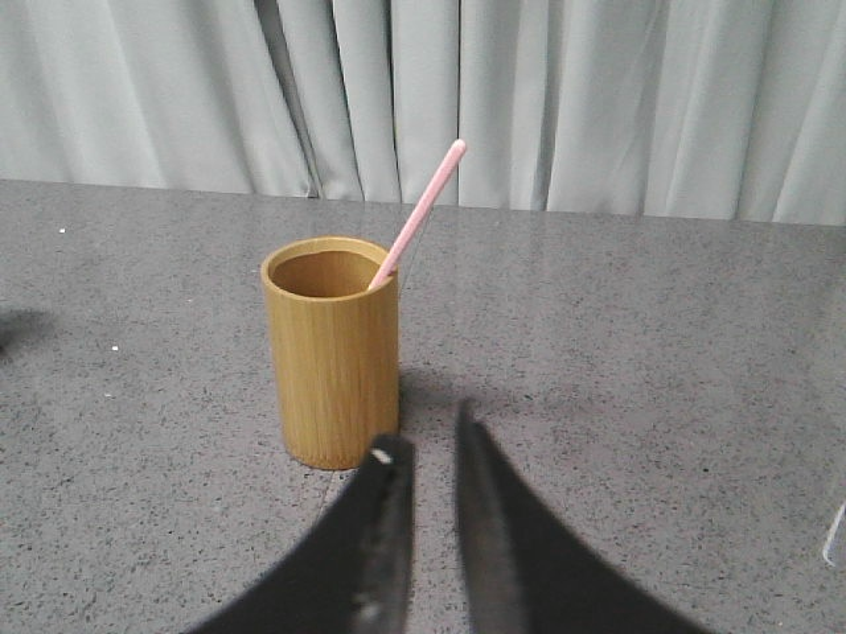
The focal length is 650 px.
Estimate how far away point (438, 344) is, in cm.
54.8
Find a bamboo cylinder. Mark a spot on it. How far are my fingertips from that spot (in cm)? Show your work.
Where the fingertips would meet: pixel (435, 480), depth ≈ 11.7 cm
Bamboo cylinder: pixel (333, 329), depth ≈ 36.4 cm
Forward = object depth - fingertip depth = 36.4 - 11.7 = 24.7 cm
Right of the fingertips ≈ -5.1 cm
Down from the fingertips ≈ -1.6 cm
Distance = √(forward² + right² + down²) = √(24.7² + (-5.1)² + (-1.6)²) = 25.3 cm
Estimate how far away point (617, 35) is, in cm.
68.1
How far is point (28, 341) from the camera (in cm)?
55.6
